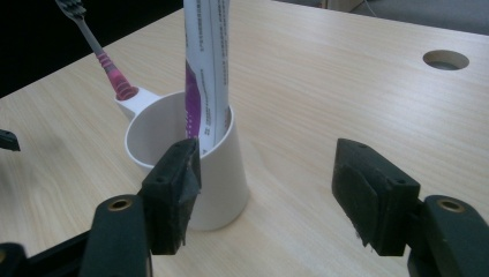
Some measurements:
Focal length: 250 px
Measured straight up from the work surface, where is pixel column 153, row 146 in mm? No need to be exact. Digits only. 71
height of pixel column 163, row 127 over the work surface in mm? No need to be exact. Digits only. 77
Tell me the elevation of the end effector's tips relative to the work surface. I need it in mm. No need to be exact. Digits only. 121
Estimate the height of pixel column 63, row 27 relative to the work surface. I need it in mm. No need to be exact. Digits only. 39
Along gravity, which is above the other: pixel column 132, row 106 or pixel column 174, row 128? pixel column 132, row 106
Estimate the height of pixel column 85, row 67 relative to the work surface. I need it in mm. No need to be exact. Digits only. 0
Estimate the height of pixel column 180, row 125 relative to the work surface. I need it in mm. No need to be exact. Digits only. 71
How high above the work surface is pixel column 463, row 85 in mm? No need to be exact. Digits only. 0
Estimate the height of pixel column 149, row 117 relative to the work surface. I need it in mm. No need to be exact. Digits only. 90
